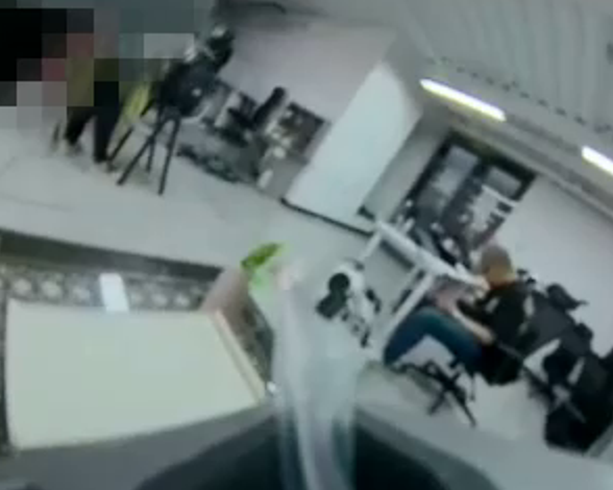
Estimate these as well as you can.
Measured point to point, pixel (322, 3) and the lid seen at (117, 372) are 5.29 metres apart.
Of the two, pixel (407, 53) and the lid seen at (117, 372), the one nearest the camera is the lid seen at (117, 372).
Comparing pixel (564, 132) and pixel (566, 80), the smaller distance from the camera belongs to pixel (566, 80).
